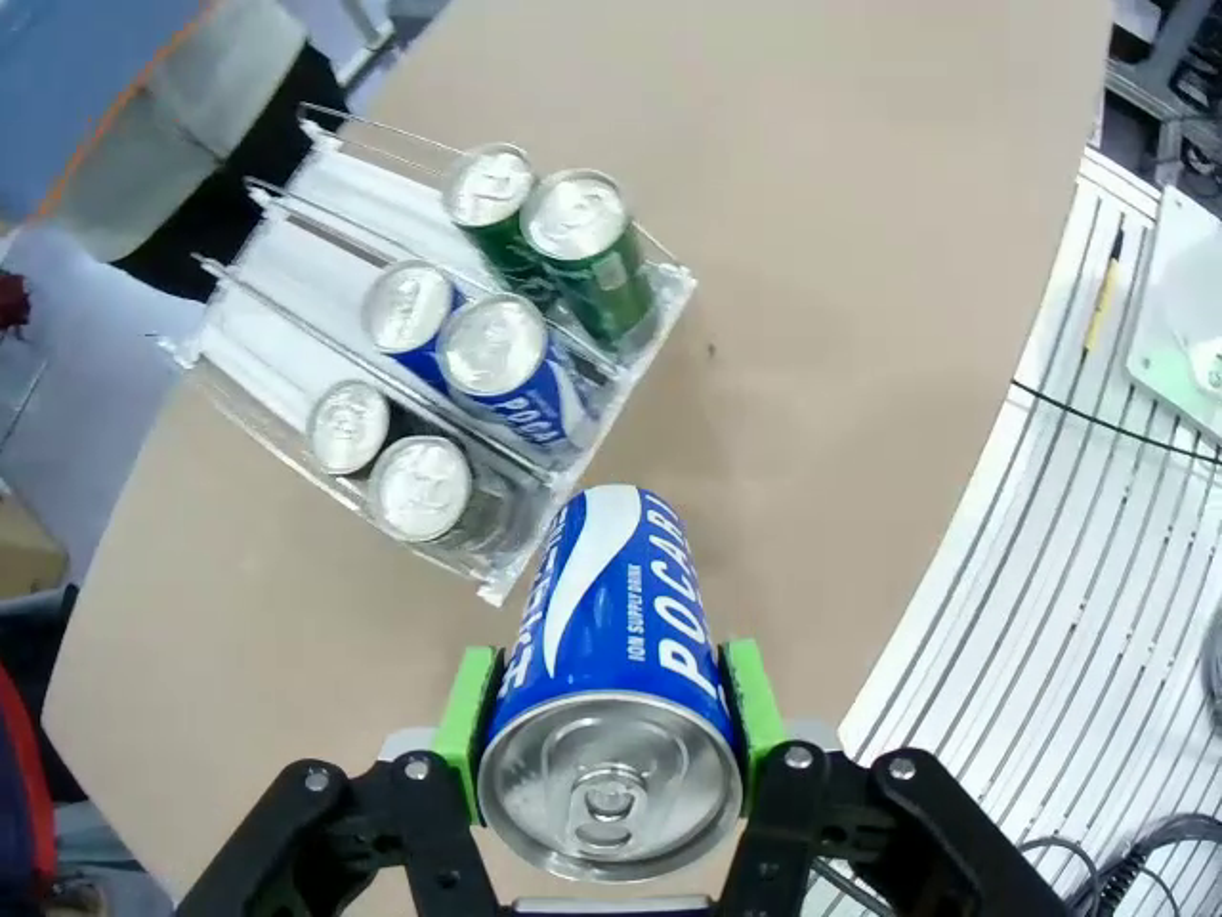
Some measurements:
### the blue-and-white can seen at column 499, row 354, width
4.8 cm

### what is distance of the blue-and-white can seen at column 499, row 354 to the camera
31.2 cm

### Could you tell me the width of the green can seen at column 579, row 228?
4.7 cm

